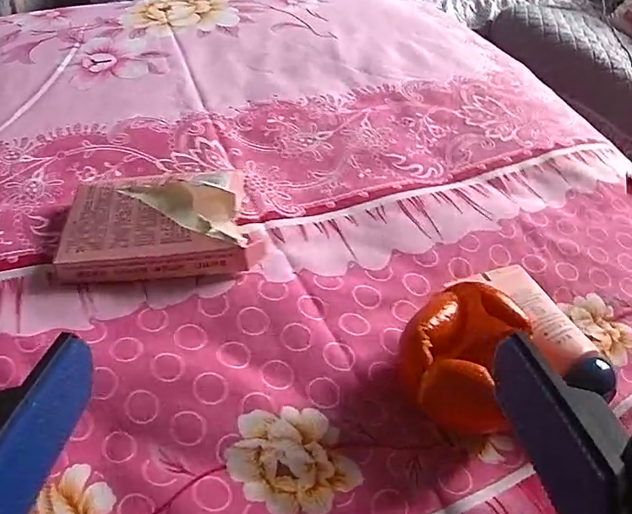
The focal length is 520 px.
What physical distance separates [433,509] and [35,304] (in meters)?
0.20

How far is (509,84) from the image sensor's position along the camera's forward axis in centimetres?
44.0

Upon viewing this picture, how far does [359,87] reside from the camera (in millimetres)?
419

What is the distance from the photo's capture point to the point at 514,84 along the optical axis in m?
0.45

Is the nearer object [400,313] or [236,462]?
[236,462]

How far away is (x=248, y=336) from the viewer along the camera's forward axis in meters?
0.23

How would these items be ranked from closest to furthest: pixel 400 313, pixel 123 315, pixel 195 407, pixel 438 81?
pixel 195 407 < pixel 123 315 < pixel 400 313 < pixel 438 81

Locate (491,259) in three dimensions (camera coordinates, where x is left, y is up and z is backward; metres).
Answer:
(-0.100, -0.003, -0.286)

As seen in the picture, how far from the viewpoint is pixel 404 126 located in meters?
0.38

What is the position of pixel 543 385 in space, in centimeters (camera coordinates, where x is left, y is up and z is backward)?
(-4.6, -2.7, -9.6)

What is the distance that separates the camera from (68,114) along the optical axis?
350 mm

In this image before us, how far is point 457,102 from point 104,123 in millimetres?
282

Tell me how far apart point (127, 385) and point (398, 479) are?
0.382ft

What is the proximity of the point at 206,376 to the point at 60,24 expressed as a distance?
1.479ft

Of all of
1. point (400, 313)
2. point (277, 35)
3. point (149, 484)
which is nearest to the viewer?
point (149, 484)

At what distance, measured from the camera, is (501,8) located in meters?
1.20

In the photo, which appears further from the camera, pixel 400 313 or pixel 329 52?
pixel 329 52

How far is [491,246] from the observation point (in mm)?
292

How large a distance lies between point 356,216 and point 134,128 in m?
0.17

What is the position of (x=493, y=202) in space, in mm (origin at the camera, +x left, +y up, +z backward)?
(-115, 33, -322)

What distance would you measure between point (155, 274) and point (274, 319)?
0.06 meters

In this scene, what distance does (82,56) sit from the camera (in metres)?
0.42

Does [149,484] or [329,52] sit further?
[329,52]
